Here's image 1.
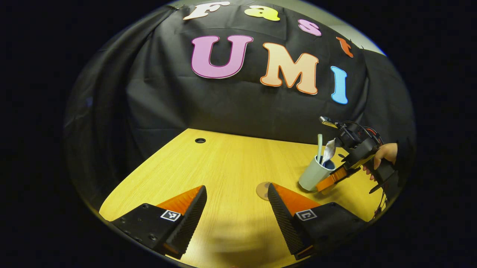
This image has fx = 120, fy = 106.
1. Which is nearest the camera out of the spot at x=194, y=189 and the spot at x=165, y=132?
The spot at x=194, y=189
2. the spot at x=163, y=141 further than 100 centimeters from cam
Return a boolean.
False
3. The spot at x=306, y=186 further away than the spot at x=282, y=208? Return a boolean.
True
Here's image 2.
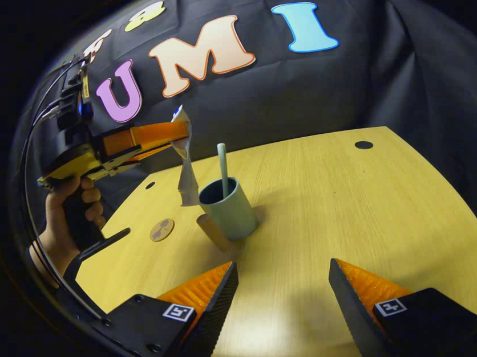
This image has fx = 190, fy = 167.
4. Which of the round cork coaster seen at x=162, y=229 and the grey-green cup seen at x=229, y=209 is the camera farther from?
The round cork coaster
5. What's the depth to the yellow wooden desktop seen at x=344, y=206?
28.1 centimeters
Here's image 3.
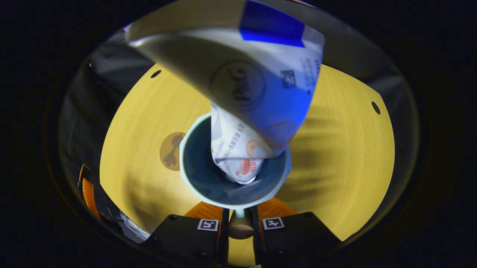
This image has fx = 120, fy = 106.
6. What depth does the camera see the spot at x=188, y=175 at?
7.0 centimeters
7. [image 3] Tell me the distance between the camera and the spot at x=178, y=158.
19.4 centimeters
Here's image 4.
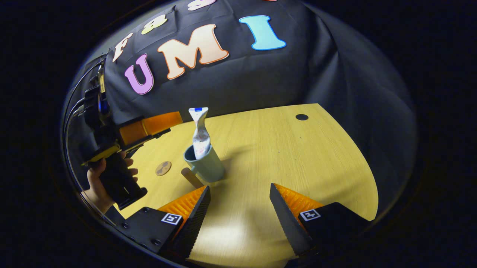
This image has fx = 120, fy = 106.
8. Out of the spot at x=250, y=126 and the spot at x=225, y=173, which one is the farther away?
The spot at x=250, y=126
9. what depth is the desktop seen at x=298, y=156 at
29.5 centimeters
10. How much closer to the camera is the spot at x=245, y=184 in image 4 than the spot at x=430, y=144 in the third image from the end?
13.8 centimeters
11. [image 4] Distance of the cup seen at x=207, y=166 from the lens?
26.6 centimeters
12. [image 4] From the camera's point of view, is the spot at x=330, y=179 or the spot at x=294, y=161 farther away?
The spot at x=294, y=161
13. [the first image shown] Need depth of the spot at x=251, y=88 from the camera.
52.0 centimeters
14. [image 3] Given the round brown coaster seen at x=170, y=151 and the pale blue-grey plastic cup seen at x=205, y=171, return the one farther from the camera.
The round brown coaster
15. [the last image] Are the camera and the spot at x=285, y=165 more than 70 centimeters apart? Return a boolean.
False
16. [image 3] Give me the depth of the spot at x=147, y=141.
21.9 centimeters
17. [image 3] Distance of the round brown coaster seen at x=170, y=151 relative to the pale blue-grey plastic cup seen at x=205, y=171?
15.0 centimeters
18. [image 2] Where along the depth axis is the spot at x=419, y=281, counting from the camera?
10.4 centimeters
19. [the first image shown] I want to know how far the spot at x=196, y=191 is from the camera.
11.9 centimeters
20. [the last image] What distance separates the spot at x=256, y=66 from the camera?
45.3 centimeters
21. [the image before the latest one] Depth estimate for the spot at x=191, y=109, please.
23.2 centimeters
